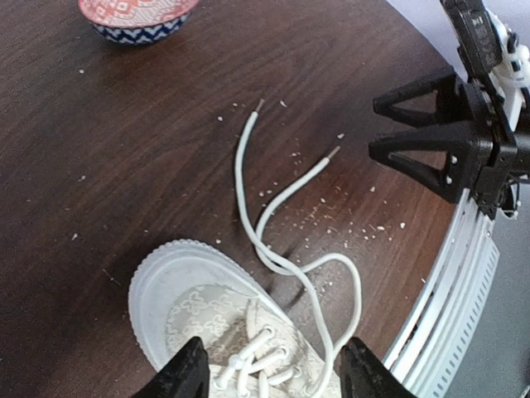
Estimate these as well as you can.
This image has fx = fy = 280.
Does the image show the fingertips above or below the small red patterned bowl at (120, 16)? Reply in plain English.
The fingertips appear below the small red patterned bowl at (120, 16) in the image.
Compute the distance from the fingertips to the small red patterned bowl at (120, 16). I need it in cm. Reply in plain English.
I estimate 32.6 cm.
